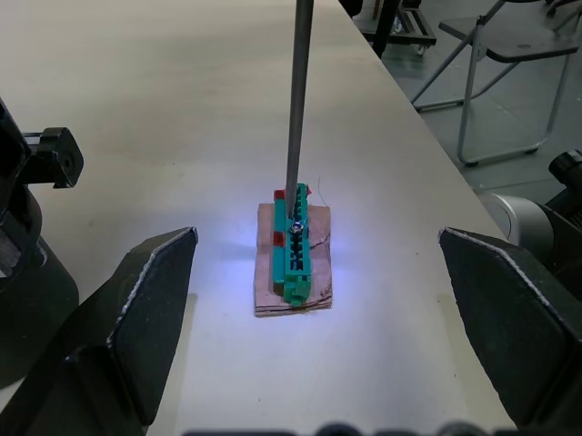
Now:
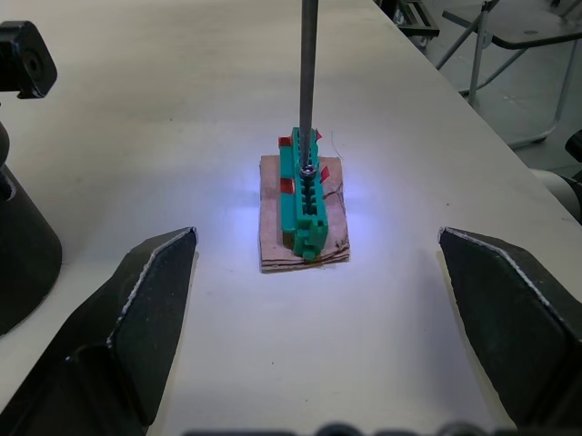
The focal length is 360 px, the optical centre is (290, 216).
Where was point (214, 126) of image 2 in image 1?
[213, 171]
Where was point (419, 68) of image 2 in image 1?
[404, 112]
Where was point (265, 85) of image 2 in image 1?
[261, 129]
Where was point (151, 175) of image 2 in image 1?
[156, 221]
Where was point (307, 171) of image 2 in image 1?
[296, 227]
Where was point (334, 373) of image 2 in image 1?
[313, 411]
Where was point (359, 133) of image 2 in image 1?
[345, 180]
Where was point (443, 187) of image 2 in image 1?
[417, 237]
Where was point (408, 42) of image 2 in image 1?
[396, 83]
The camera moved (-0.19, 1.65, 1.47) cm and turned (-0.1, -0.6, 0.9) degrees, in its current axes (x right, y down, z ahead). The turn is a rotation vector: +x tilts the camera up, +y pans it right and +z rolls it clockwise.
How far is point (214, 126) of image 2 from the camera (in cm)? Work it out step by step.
Match in image 1: (213, 171)
Lens distortion: small
Corrected for the turn = (213, 171) rotated by (0.1, 0.6, -0.9) degrees = (216, 172)
Parallax in y = 172 - 126 = 46 px
Pixels from centre = 172 - 216 = -44 px
Depth = (focal length * move down - pixels from centre * move ahead) / parallax = (360 * 1.65 - (-44) * 1.47) / 46 = (594 - (-64.68)) / 46 = 658.68 / 46 = 14.3 cm
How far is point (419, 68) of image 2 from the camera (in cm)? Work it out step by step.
Match in image 1: (404, 112)
Lens distortion: small
Corrected for the turn = (404, 112) rotated by (0.1, 0.6, -0.9) degrees = (407, 109)
Parallax in y = 109 - 68 = 41 px
Pixels from centre = 109 - 216 = -107 px
Depth = (focal length * move down - pixels from centre * move ahead) / parallax = (360 * 1.65 - (-107) * 1.47) / 41 = (594 - (-157.29)) / 41 = 751.29 / 41 = 18.3 cm
